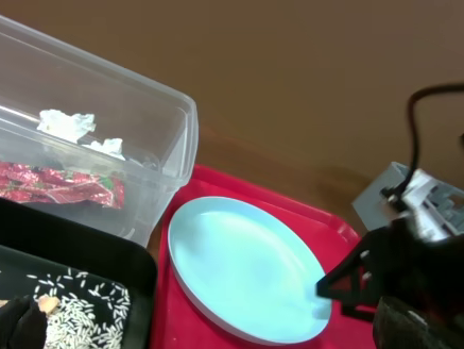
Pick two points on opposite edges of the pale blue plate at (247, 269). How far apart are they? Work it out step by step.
Physical size ~ 18.2 cm
Opposite edges: (179, 211), (317, 334)
Size in the image = sqrt((317 - 179)**2 + (334 - 211)**2) = 185 px
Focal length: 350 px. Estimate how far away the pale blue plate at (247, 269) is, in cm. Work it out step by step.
Depth = focal length * physical size / size in the image = 350 * 18.2 / 185 = 34.4 cm
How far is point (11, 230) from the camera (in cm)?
26.3
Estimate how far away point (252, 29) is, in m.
0.523
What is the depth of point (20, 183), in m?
0.253
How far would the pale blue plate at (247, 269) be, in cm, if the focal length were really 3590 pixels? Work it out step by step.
Depth = focal length * physical size / size in the image = 3590 * 18.2 / 185 = 353.2 cm
